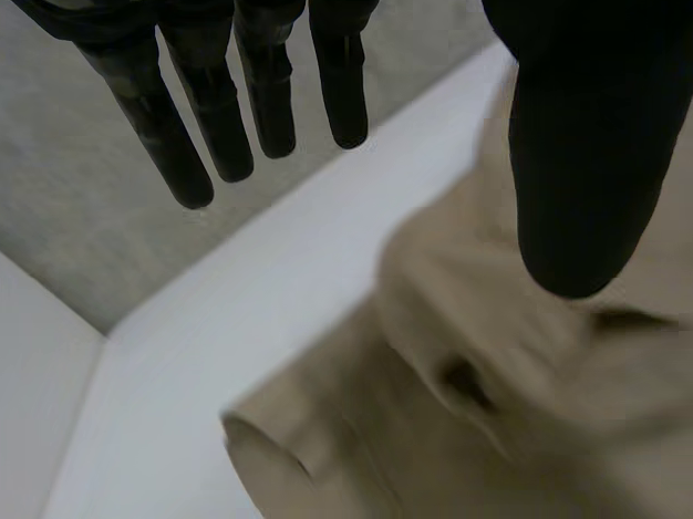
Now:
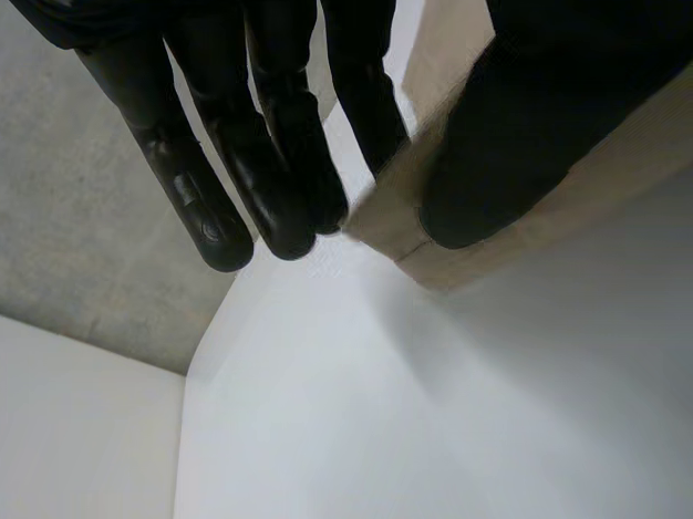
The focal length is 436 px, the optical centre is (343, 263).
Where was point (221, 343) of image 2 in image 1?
[156, 319]
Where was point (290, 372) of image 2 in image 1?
[220, 351]
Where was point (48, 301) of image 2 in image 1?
[16, 231]
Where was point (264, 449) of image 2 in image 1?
[183, 397]
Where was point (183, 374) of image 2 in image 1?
[104, 334]
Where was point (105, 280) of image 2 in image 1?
[75, 233]
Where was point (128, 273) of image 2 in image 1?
[97, 235]
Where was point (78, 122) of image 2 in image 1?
[114, 107]
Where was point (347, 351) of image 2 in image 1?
[268, 346]
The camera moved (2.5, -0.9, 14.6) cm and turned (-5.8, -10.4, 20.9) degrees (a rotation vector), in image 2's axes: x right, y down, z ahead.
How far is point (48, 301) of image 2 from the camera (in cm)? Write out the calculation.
Match in image 1: (16, 231)
Lens distortion: small
Corrected for the turn = (16, 231) rotated by (5.8, 10.4, -20.9) degrees = (126, 286)
Shift in x = 126 − 48 = 78 px
Pixels from centre = 126 − 343 = -217 px
Depth = (focal length × move right − pixels from centre × move ahead) ÷ shift = (436 × 2.5 − (-217) × 14.6) ÷ 78 = (1090 − (-3168.2)) ÷ 78 = 4258.2 ÷ 78 = 54.6 cm
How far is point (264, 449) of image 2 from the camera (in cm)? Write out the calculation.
Match in image 1: (183, 397)
Lens distortion: small
Corrected for the turn = (183, 397) rotated by (5.8, 10.4, -20.9) degrees = (316, 378)
Shift in y = 378 − 449 = -71 px
Pixels from centre = 378 − 263 = 115 px
Depth = (focal length × move down − pixels from centre × move ahead) ÷ shift = (436 × (-0.9) − 115 × 14.6) ÷ (-71) = (-392.4 − 1679) ÷ (-71) = -2071.4 ÷ (-71) = 29.2 cm
